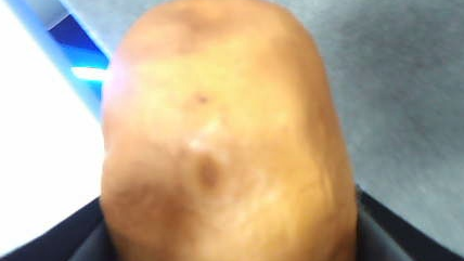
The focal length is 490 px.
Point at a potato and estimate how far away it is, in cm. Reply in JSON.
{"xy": [230, 208], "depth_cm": 8.4}
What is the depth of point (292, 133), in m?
0.088
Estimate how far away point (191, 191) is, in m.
0.084
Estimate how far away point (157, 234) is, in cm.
8.8
